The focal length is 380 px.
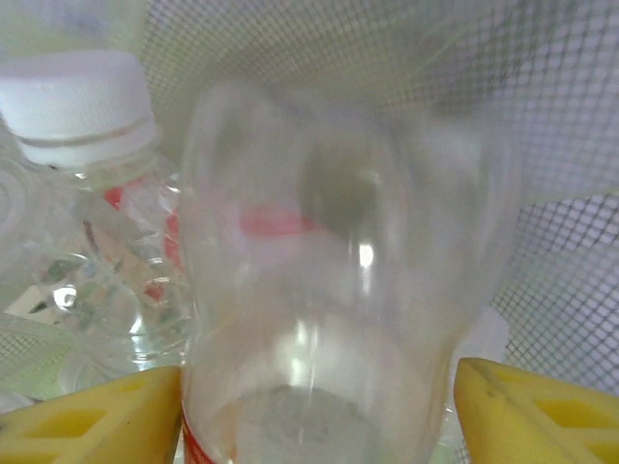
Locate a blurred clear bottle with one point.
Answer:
(338, 290)

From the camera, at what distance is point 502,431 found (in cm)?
7.1

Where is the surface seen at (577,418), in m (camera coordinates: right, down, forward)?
(0.050, 0.035, 0.070)

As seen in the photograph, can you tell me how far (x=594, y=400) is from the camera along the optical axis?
6.8cm

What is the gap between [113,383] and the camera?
0.08 meters

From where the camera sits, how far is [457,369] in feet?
0.30

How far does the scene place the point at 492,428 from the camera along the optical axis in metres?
0.07

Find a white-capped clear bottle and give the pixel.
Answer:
(87, 126)

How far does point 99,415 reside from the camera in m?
0.07

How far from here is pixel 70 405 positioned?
7.2cm

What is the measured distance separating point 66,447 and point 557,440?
76 millimetres

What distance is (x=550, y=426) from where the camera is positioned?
0.06 m

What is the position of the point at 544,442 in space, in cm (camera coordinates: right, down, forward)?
(3.6, 3.3, 5.8)
